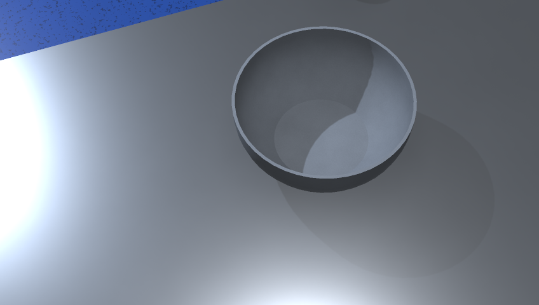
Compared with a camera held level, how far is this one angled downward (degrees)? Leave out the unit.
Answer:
59
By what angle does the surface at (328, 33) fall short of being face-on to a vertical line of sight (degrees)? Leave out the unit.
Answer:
89
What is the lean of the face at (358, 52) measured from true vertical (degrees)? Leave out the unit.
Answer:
12
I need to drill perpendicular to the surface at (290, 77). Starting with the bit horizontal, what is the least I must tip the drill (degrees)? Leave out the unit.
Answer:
39
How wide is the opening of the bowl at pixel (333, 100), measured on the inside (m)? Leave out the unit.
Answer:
0.140
